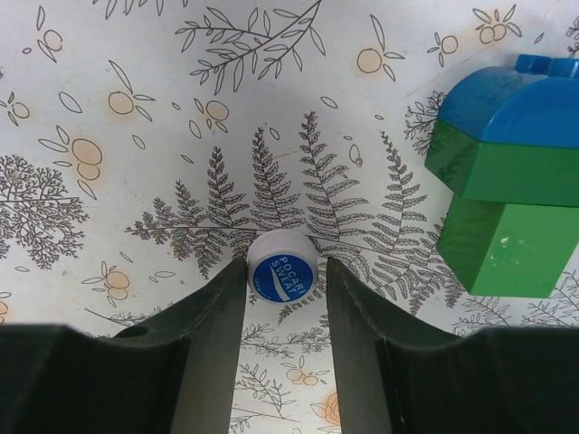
Q1. If I drew a straight line from the green-and-blue toy block at pixel (x=507, y=190) to the surface at (x=263, y=372), how long would it be? No need to be exact.
A1. It comes to 6 inches.

Q2. Compute the depth of the green-and-blue toy block at pixel (x=507, y=190) in camera coordinates. No need to be exact.
A2. About 4 inches from the camera.

Q3. quick check: the surface at (x=497, y=220) or the surface at (x=81, y=259) closer to cam?
A3. the surface at (x=497, y=220)

Q4. Kindly provide the distance between the surface at (x=321, y=209) and the surface at (x=388, y=67). No need to be exact.
A4. Best guess: 2 inches.

Q5. Depth estimate for the surface at (x=388, y=67), please. No need to be exact.
A5. The camera is 5 inches from the surface at (x=388, y=67).

